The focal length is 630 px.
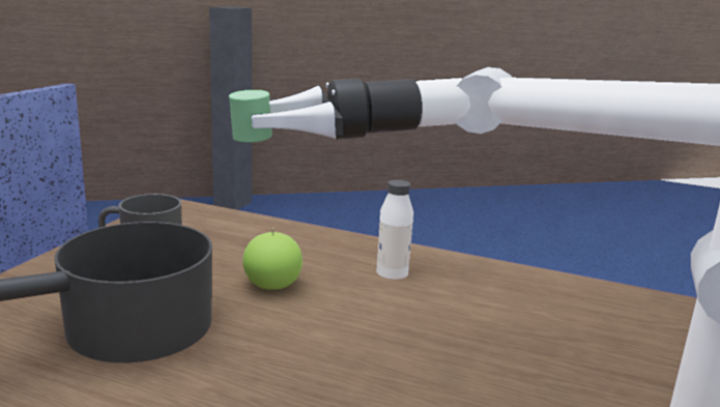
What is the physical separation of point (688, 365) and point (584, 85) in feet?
0.763

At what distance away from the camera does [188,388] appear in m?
0.629

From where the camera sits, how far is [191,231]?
2.539ft

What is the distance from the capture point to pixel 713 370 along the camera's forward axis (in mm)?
478

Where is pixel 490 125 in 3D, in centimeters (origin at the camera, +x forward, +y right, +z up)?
(60.5, 12.4, 7.4)

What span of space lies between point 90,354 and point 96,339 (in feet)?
0.078

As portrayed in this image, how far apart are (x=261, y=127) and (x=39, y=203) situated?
761 mm

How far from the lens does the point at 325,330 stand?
74.9cm

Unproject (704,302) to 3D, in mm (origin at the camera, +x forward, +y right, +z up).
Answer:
(458, 243, -70)

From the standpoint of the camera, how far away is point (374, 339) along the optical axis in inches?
29.06

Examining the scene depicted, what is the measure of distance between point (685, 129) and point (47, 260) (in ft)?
2.643

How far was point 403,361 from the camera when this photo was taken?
0.698 metres

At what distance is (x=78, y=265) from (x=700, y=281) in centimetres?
63.9

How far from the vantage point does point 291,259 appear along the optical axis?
0.810 meters

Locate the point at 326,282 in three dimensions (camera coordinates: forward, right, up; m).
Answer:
(0.868, -0.046, -0.108)

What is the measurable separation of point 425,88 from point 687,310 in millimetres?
512

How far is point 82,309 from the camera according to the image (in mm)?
646

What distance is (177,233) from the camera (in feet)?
2.576
